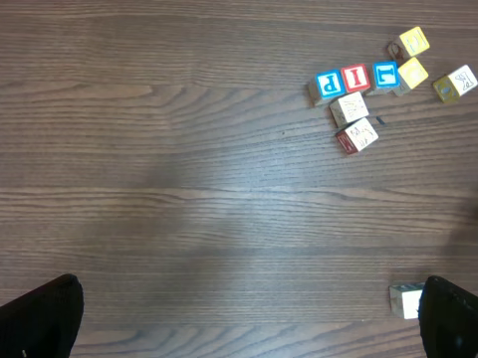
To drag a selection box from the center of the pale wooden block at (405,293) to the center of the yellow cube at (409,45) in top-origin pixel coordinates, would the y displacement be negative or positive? negative
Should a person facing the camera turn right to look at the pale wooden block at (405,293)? no
